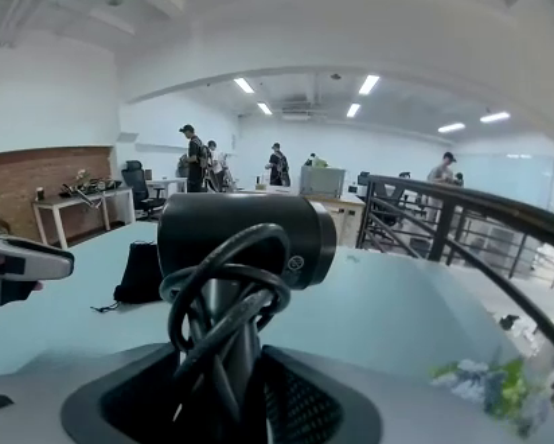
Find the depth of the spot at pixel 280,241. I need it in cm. 11.0 centimeters
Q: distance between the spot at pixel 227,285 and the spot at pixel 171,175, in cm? 497.5 centimeters
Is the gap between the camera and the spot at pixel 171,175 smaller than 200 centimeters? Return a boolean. false
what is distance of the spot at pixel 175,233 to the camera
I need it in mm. 105 millimeters
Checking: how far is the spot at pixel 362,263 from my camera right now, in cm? 57.7 centimeters
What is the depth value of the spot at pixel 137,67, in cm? 229.3 centimeters
